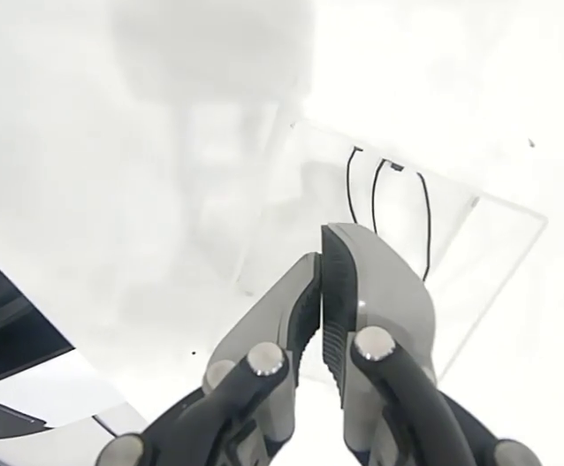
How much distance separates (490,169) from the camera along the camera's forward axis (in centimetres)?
16.0

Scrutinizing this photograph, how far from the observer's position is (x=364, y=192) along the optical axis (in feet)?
0.550

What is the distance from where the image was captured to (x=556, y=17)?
0.138 m

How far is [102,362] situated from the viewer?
0.211 m

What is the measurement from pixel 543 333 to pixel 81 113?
236mm

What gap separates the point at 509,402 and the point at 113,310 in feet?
0.719

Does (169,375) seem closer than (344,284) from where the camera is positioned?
No

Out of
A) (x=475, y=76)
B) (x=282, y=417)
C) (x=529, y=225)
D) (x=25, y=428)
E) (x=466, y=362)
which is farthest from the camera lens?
(x=25, y=428)

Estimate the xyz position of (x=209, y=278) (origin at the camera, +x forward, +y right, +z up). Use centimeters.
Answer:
(18.8, -3.2, -2.2)

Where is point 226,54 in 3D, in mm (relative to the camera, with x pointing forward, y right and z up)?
(151, -19, 65)

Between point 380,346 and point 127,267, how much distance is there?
0.141 metres

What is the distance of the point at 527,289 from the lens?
181 millimetres

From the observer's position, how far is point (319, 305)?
0.364 ft

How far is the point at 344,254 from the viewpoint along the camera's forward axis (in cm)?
10.6

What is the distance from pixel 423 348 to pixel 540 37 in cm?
12.9

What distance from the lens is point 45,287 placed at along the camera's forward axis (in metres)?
0.195

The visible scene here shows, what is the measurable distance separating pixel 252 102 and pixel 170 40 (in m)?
0.035

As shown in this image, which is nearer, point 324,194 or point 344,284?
point 344,284

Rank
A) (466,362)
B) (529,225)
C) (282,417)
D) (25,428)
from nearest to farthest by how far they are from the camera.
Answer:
(282,417) < (529,225) < (466,362) < (25,428)

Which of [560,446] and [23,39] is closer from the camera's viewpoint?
[23,39]

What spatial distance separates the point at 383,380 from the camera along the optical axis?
2.95 inches

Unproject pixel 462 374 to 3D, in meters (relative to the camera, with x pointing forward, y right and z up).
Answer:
(0.202, 0.099, -0.078)

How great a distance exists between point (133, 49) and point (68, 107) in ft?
0.115
